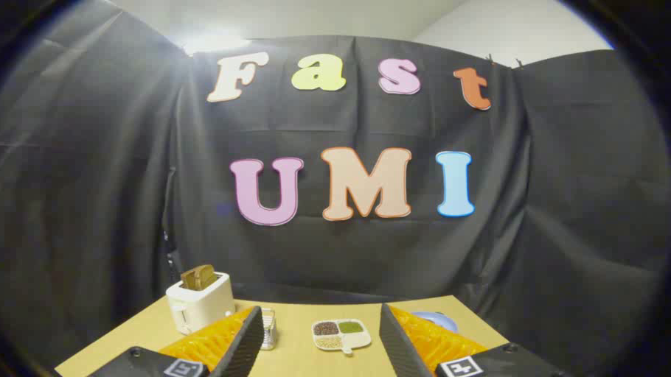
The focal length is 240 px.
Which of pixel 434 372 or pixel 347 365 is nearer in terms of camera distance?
pixel 434 372

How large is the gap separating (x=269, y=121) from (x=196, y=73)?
1.838ft

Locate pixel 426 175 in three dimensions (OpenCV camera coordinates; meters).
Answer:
(0.374, -0.068, 0.950)

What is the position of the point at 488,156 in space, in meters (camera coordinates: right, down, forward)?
(0.714, -0.194, 0.968)

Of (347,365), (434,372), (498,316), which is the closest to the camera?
(434,372)

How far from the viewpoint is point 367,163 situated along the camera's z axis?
3.110ft

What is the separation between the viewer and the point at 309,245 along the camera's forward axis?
3.019 feet

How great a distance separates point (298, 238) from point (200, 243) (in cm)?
43.7

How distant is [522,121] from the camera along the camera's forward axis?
94.7cm

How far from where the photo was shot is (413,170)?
951 mm

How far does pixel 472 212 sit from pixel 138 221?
1.430 metres

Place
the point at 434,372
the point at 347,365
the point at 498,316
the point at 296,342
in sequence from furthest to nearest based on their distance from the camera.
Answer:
the point at 498,316, the point at 296,342, the point at 347,365, the point at 434,372

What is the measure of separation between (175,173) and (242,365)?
1.081 meters

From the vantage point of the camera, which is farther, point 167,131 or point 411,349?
point 167,131

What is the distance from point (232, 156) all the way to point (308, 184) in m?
0.350

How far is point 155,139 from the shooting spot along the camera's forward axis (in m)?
0.854

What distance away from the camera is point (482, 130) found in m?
0.977

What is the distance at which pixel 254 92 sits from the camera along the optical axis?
96.2 cm

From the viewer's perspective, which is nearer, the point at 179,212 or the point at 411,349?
the point at 411,349

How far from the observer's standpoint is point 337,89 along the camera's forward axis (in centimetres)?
96.4

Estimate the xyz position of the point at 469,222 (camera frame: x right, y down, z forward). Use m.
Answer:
(0.585, 0.155, 0.933)

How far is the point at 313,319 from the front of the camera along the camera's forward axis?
636 millimetres

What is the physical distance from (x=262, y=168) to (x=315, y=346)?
2.467ft
